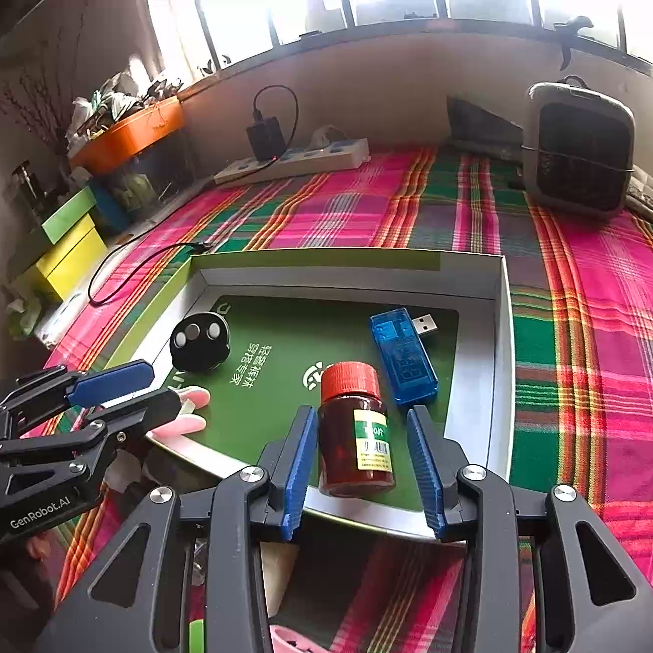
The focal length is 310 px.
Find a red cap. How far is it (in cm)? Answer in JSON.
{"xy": [345, 377], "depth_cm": 12.2}
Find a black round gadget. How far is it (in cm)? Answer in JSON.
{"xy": [200, 338], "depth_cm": 18.3}
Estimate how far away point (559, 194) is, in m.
0.232
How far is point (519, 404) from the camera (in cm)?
14.1
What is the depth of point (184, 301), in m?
0.229
